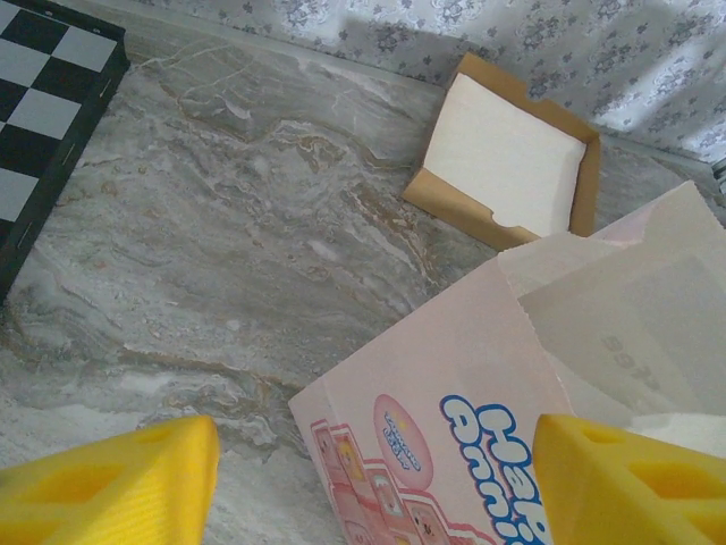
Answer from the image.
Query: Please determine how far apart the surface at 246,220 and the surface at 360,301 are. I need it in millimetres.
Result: The distance is about 135 millimetres.
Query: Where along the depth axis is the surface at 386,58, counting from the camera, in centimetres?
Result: Roughly 58.3 centimetres.
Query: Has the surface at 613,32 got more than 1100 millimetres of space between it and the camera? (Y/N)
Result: N
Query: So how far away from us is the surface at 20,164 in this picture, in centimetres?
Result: The surface at 20,164 sits about 34.0 centimetres away.
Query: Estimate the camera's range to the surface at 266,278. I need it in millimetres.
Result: Its depth is about 415 millimetres.
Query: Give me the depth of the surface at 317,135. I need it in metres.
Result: Its depth is about 0.499 metres.
